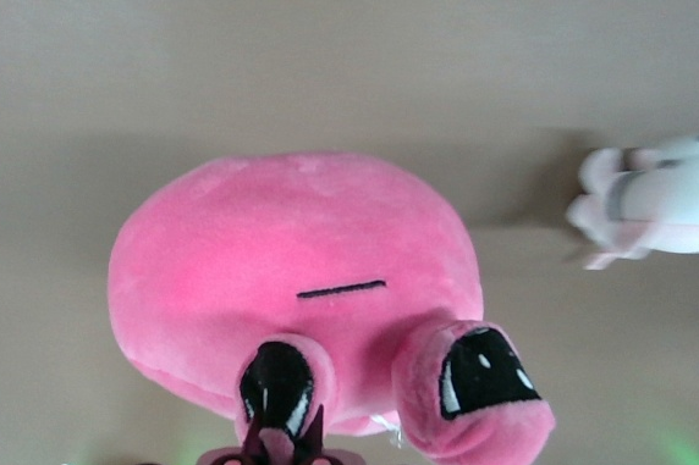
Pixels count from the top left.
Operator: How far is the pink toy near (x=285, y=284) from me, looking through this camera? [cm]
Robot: 18.0 cm.
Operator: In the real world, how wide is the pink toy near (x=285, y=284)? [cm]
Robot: 15.1 cm.
